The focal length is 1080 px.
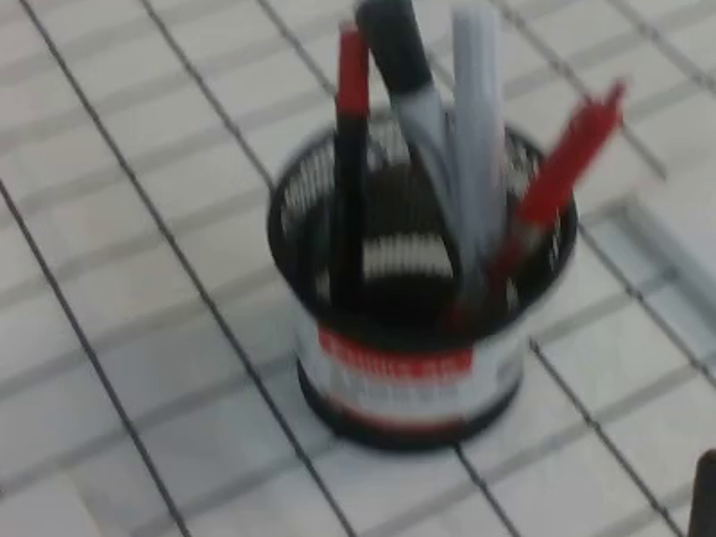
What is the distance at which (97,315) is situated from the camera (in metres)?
0.420

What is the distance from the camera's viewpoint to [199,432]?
38.9cm

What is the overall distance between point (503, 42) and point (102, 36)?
0.611 ft

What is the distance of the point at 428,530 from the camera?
1.199ft

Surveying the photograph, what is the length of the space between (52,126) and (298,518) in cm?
21.7

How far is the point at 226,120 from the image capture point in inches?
18.97

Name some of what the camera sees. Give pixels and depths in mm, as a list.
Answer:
- black-capped marker [398,33]: 307 mm
- red-capped pen [566,158]: 304 mm
- pale grey pen [477,77]: 311 mm
- thin red-and-black pen [351,97]: 321 mm

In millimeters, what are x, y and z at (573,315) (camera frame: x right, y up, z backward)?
(83, -18, -413)

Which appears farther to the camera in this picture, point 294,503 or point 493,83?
point 294,503

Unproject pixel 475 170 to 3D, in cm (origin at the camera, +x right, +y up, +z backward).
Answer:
(3.5, 2.9, -32.5)

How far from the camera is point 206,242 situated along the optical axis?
0.441 metres

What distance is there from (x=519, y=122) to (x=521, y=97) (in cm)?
1.5

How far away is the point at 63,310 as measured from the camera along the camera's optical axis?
0.422m

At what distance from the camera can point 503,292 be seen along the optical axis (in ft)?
1.084

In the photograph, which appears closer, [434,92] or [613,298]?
[434,92]

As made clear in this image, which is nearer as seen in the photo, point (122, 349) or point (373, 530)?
point (373, 530)

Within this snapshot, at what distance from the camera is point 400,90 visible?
31.8cm

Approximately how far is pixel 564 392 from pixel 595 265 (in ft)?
0.195
